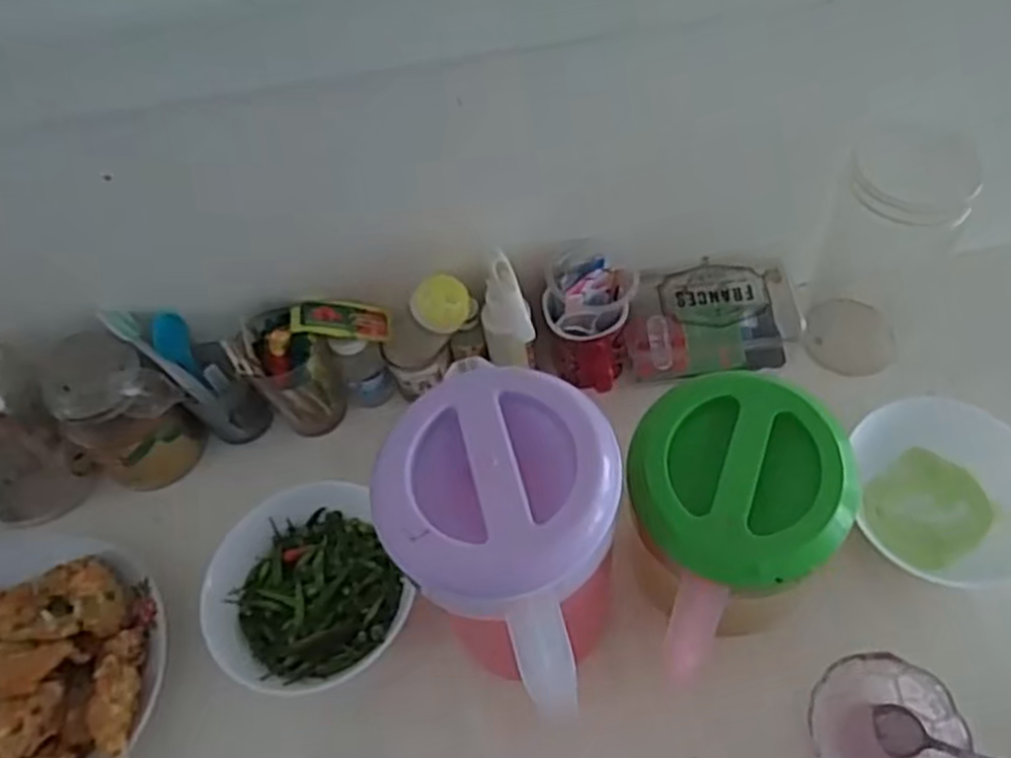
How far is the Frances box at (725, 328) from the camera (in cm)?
69.2
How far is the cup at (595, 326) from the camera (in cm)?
65.7
